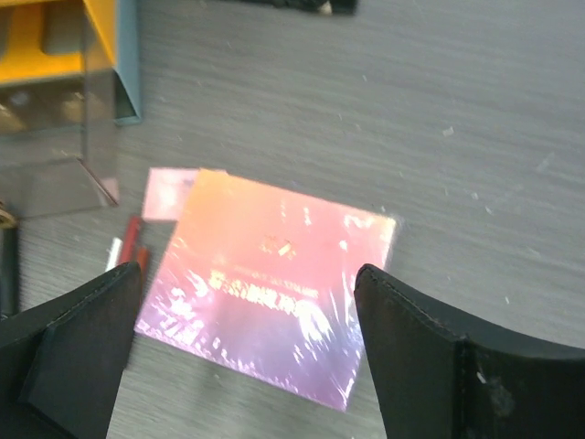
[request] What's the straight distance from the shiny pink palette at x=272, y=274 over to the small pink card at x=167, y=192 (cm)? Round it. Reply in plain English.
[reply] Around 13 cm, point to point.
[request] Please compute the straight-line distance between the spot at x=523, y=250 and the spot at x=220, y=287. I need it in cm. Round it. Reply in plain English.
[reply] Roughly 26 cm in a straight line.
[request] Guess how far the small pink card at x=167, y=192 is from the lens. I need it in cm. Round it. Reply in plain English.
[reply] I'd say 35 cm.
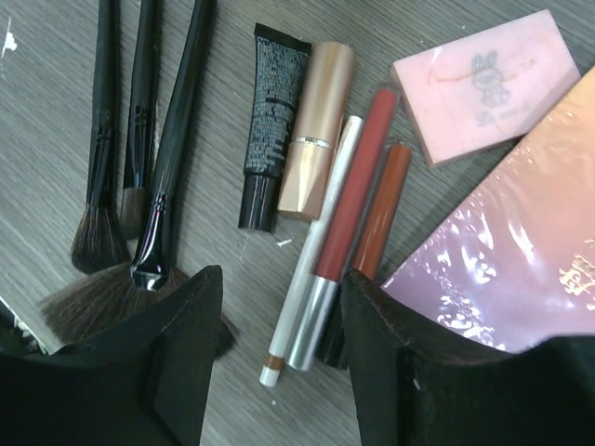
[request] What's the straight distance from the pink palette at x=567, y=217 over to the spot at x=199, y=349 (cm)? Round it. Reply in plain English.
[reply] Around 14 cm, point to point.
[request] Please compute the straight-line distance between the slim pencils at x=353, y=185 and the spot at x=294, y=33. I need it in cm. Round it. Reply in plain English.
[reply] Roughly 9 cm in a straight line.
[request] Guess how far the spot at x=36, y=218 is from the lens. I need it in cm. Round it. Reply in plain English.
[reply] I'd say 20 cm.
